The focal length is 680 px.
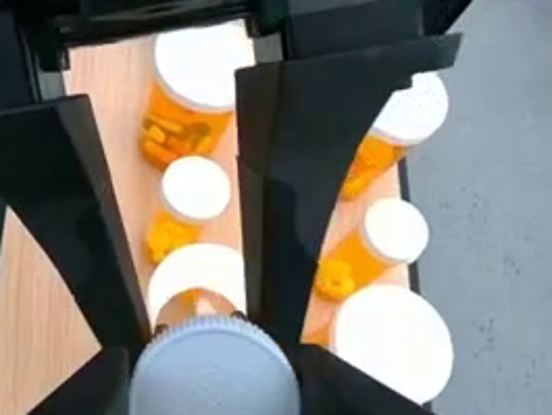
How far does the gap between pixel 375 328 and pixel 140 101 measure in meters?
0.17

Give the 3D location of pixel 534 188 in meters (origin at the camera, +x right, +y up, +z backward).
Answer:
(0.560, 0.037, -1.649)

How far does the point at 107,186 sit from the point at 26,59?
0.03 metres

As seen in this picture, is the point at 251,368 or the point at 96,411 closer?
the point at 96,411

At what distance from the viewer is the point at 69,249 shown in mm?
123

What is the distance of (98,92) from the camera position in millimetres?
333

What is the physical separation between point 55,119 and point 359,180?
0.771 feet

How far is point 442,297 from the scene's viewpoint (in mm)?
1437

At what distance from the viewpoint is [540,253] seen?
1.57 m

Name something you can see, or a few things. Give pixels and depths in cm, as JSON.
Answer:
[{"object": "white cap", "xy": [215, 405], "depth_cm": 9.9}]

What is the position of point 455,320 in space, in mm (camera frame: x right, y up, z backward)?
(346, -227, -1423)

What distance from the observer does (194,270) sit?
24.0 cm

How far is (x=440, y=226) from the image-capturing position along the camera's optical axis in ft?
4.96

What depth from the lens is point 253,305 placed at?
5.74 inches

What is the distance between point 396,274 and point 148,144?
127 mm

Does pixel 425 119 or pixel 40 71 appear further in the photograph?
pixel 425 119

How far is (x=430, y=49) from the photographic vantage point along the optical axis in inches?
5.05
